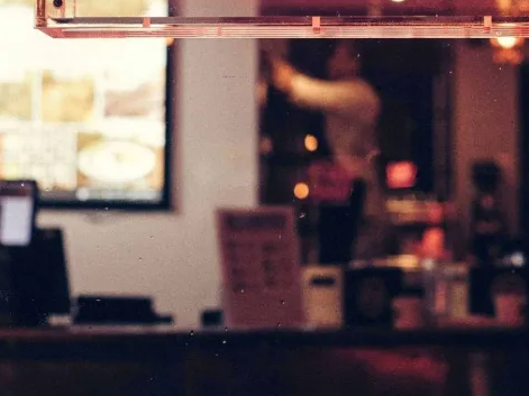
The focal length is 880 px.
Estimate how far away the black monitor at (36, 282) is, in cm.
326.4
